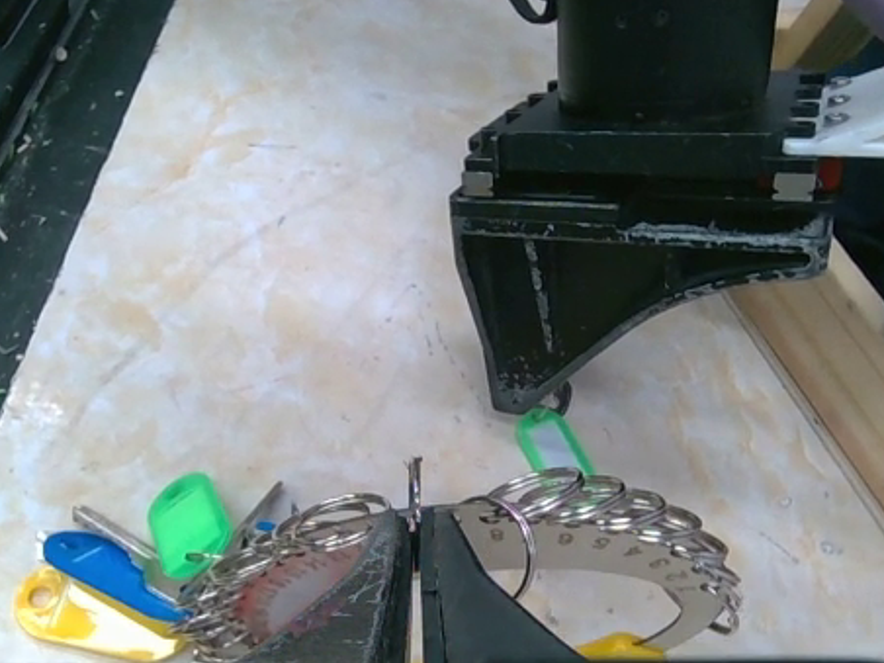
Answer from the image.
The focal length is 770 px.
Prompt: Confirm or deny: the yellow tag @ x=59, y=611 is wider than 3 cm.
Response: no

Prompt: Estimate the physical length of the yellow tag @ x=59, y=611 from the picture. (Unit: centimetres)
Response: about 4.5 cm

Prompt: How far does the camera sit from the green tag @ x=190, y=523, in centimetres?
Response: about 21.6 cm

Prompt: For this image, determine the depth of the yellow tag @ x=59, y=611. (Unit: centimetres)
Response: about 21.3 cm

